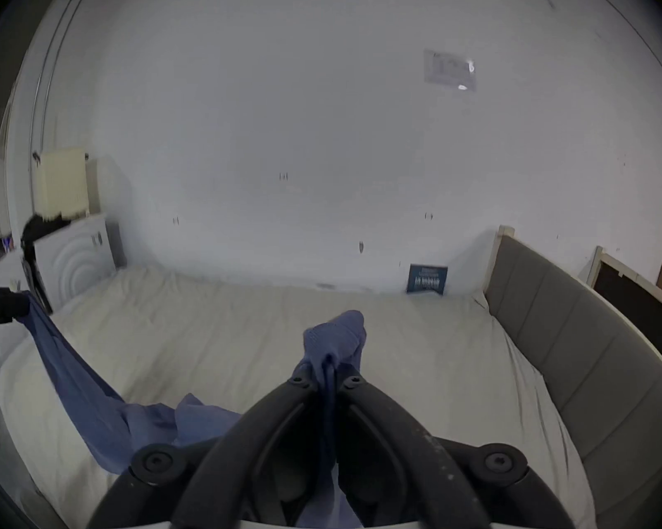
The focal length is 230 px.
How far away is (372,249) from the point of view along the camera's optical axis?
0.99 meters

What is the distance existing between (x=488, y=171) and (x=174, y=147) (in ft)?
4.83

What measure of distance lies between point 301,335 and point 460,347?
502mm

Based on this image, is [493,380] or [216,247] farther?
[216,247]

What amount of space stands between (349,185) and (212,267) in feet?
2.67

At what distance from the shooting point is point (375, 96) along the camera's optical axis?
753 mm

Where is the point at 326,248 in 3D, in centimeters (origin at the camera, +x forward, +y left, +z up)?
(101.9, 1.9, 6.8)

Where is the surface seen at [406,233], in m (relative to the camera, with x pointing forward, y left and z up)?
(0.945, -0.313, 0.128)

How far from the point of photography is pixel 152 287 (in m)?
0.90

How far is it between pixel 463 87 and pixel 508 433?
3.781 ft

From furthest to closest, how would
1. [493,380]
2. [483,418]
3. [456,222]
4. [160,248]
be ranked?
[160,248] > [456,222] > [493,380] > [483,418]

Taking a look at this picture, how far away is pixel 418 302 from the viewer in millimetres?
908

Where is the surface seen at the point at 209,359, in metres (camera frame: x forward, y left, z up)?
(0.575, 0.345, -0.271)

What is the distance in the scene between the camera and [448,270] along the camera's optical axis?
3.184ft

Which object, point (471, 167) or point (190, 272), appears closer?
point (471, 167)

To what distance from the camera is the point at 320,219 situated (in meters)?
0.97

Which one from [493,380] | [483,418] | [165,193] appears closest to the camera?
[483,418]

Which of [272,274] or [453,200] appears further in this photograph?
[272,274]

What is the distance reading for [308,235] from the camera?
1008mm

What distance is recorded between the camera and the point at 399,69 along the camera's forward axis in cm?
69.0

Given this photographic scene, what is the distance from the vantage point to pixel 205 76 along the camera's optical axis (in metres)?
0.77

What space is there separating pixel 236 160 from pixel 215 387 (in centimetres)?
89.3

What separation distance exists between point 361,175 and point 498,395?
874 mm
